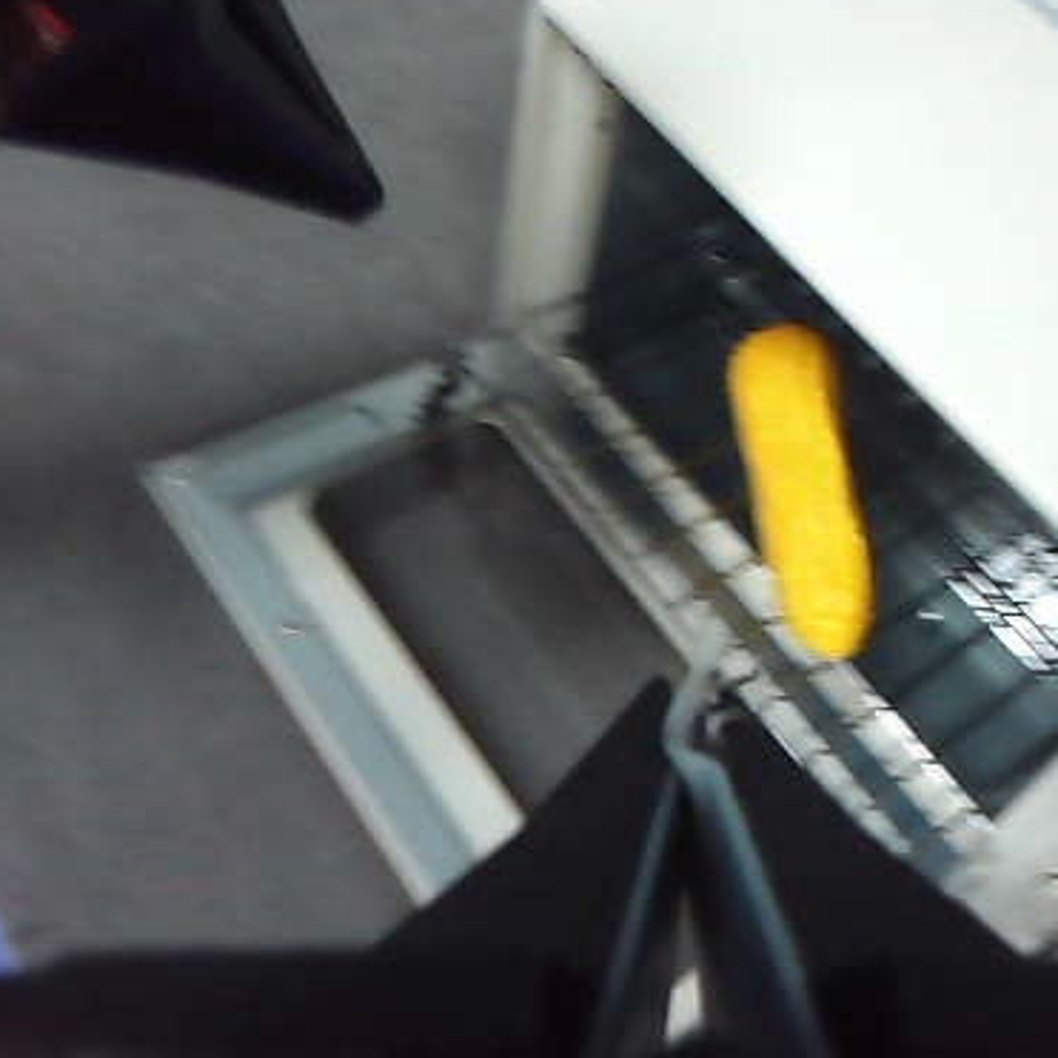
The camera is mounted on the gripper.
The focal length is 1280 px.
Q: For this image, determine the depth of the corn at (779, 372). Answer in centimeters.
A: 46.5 cm
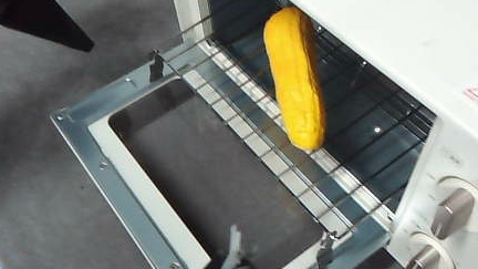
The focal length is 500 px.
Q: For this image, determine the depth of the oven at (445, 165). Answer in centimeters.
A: 27.2 cm
